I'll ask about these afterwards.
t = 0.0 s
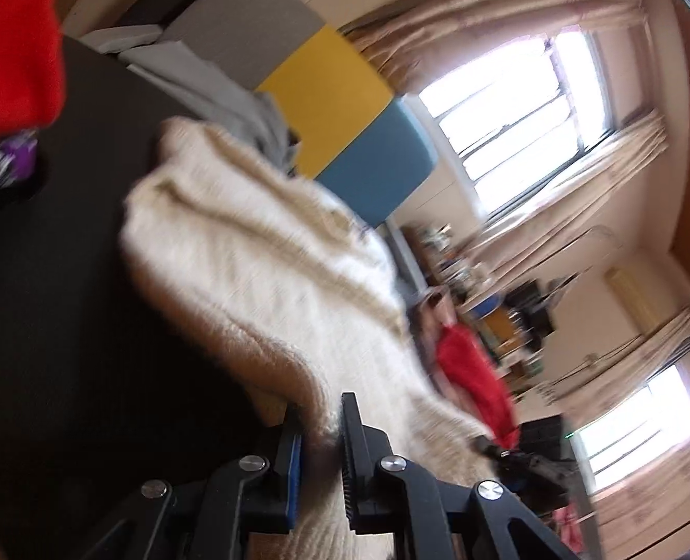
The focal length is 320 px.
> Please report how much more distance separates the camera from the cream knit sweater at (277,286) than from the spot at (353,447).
Approx. 8.0 in.
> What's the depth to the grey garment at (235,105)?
Approx. 26.7 in.
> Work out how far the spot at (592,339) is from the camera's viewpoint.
Approx. 93.9 in.
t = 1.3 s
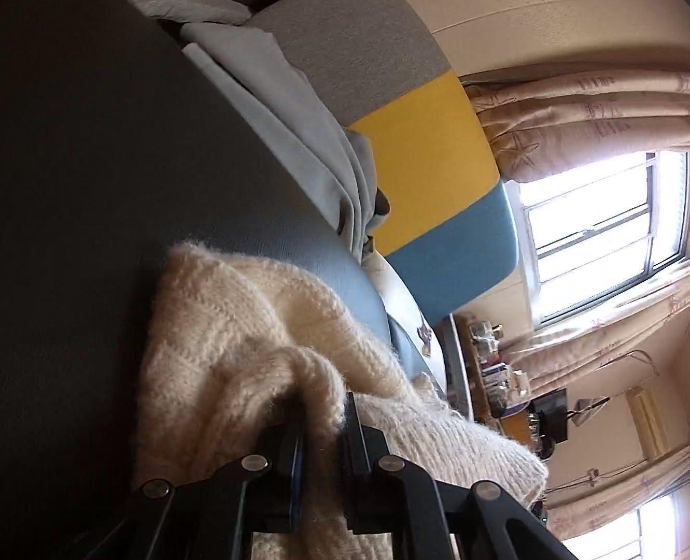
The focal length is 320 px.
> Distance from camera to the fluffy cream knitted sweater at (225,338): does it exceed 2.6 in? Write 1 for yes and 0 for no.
1
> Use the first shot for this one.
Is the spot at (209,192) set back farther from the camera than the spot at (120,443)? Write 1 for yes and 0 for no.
1
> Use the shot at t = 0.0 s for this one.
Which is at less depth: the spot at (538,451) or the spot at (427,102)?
The spot at (538,451).
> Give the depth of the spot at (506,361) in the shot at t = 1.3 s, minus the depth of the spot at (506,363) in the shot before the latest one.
-24.8 in.
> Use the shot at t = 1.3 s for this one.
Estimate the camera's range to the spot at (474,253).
Approx. 38.4 in.
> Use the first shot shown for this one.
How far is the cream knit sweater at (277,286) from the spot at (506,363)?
Approx. 98.5 in.
